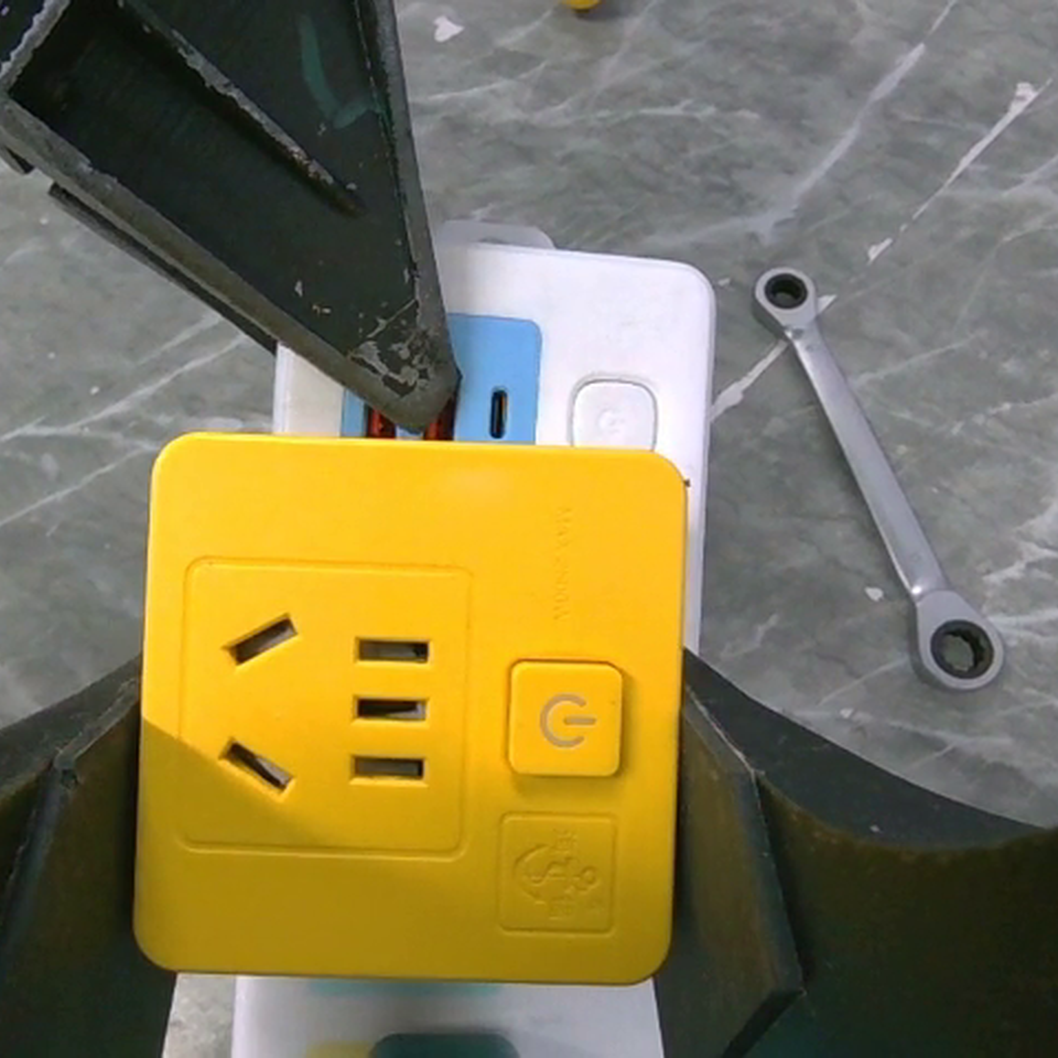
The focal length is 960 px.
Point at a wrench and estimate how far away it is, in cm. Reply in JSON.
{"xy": [957, 640], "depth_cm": 26.0}
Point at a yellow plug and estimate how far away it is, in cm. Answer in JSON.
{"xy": [411, 640], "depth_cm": 10.1}
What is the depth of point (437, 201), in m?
0.334
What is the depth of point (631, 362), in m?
0.170
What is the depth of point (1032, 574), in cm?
26.6
